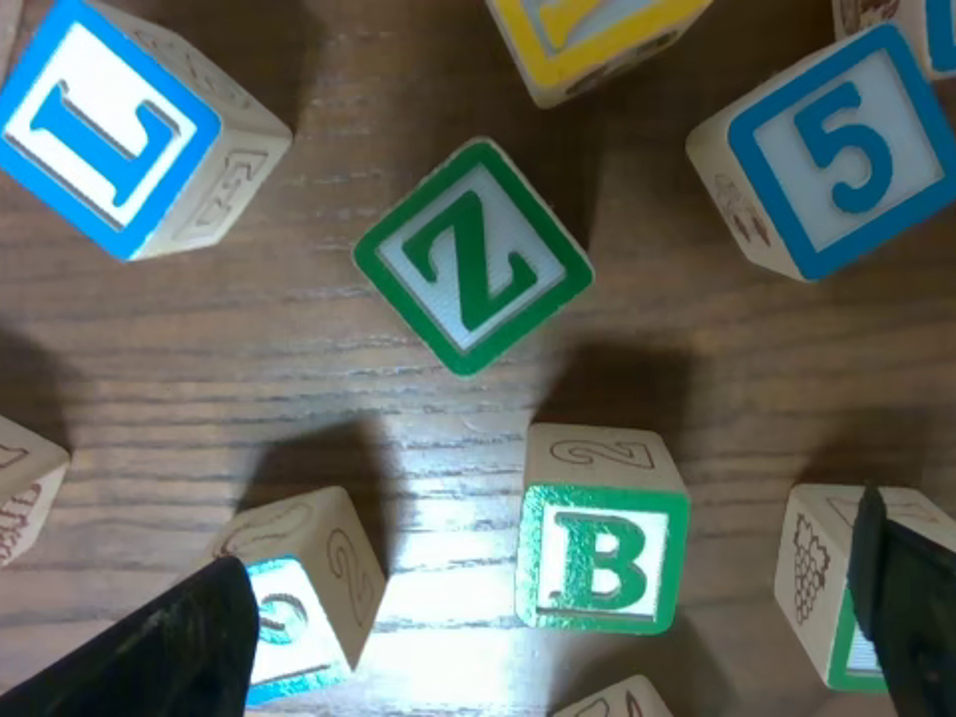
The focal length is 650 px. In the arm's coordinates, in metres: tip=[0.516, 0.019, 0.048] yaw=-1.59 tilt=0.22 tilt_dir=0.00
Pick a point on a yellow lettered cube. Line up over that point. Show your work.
Yellow lettered cube: pixel (576, 40)
Going straight down, the gripper lands at: (533, 522)
Gap right in the picture ≈ 0.006 m
Gap up in the picture ≈ 0.080 m
Picture right, in the arm's axes = (cos(yaw), sin(yaw)) = (cos(-1.59), sin(-1.59)) = (-0.019, -1.000)
Picture up, in the arm's axes = (-sin(yaw), cos(yaw)) = (1.000, -0.019)
Move = gap right × picture right + gap up × picture up = 0.006 × (-0.019, -1.000) + 0.080 × (1.000, -0.019) = (0.080, -0.008) m
Target = tip + move = (0.516, 0.019) + (0.080, -0.008) = (0.596, 0.011) m
Distance to move = √(0.080² + (-0.008)²) = 0.080 m
Lined up to begin with (within 0.02 m)? 0.080 ≥ 0.02, so no
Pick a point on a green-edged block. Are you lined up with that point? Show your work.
Green-edged block: pixel (471, 257)
Going straight down, the gripper lands at: (533, 522)
Gap right in the picture ≈ -0.010 m
Gap up in the picture ≈ 0.048 m
Picture right, in the arm's axes = (cos(yaw), sin(yaw)) = (cos(-1.59), sin(-1.59)) = (-0.019, -1.000)
Picture up, in the arm's axes = (-sin(yaw), cos(yaw)) = (1.000, -0.019)
Move = gap right × picture right + gap up × picture up = -0.010 × (-0.019, -1.000) + 0.048 × (1.000, -0.019) = (0.048, 0.009) m
Target = tip + move = (0.516, 0.019) + (0.048, 0.009) = (0.564, 0.028) m
Distance to move = √(0.048² + 0.009²) = 0.049 m
Lined up (within 0.02 m)? 0.049 ≥ 0.02, so no
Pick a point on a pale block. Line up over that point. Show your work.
Pale block: pixel (825, 158)
Going straight down, the gripper lands at: (533, 522)
Gap right in the picture ≈ 0.046 m
Gap up in the picture ≈ 0.063 m
Picture right, in the arm's axes = (cos(yaw), sin(yaw)) = (cos(-1.59), sin(-1.59)) = (-0.019, -1.000)
Picture up, in the arm's axes = (-sin(yaw), cos(yaw)) = (1.000, -0.019)
Move = gap right × picture right + gap up × picture up = 0.046 × (-0.019, -1.000) + 0.063 × (1.000, -0.019) = (0.062, -0.047) m
Target = tip + move = (0.516, 0.019) + (0.062, -0.047) = (0.578, -0.028) m
Distance to move = √(0.062² + (-0.047)²) = 0.078 m
Lined up to begin with (within 0.02 m)? 0.078 ≥ 0.02, so no
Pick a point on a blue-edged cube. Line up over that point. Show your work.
Blue-edged cube: pixel (126, 130)
Going straight down, the gripper lands at: (533, 522)
Gap right in the picture ≈ -0.063 m
Gap up in the picture ≈ 0.067 m
Picture right, in the arm's axes = (cos(yaw), sin(yaw)) = (cos(-1.59), sin(-1.59)) = (-0.019, -1.000)
Picture up, in the arm's axes = (-sin(yaw), cos(yaw)) = (1.000, -0.019)
Move = gap right × picture right + gap up × picture up = -0.063 × (-0.019, -1.000) + 0.067 × (1.000, -0.019) = (0.068, 0.062) m
Target = tip + move = (0.516, 0.019) + (0.068, 0.062) = (0.584, 0.081) m
Distance to move = √(0.068² + 0.062²) = 0.092 m
Lined up to begin with (within 0.02 m)? 0.092 ≥ 0.02, so no
